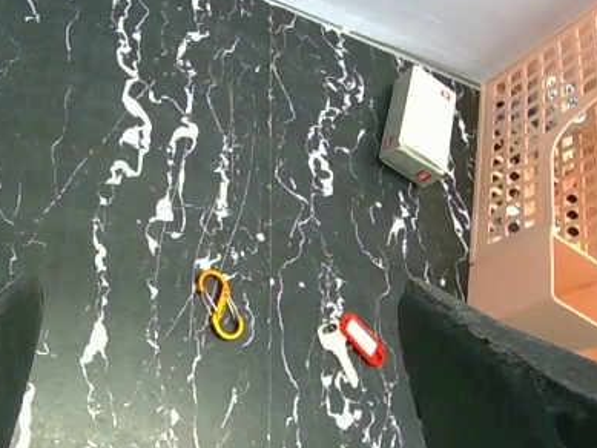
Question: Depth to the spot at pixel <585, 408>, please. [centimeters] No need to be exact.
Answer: About 8 centimeters

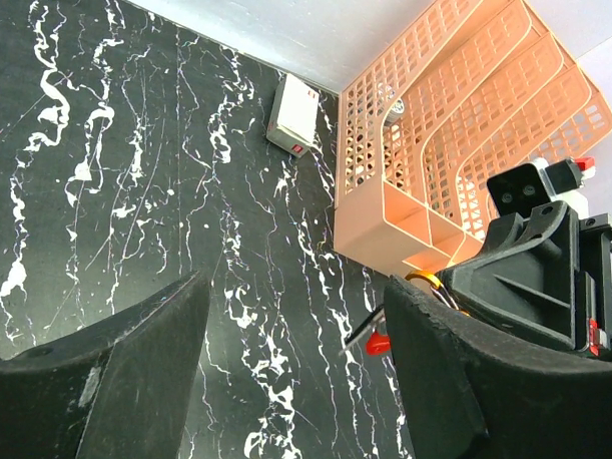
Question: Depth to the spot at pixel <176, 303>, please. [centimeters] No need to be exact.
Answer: About 11 centimeters

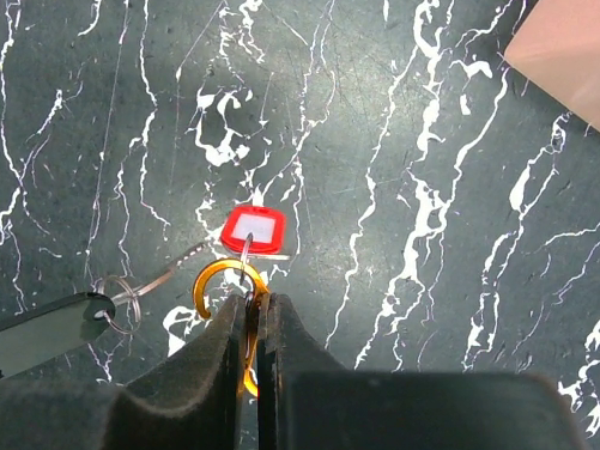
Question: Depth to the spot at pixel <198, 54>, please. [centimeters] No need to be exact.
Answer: About 25 centimeters

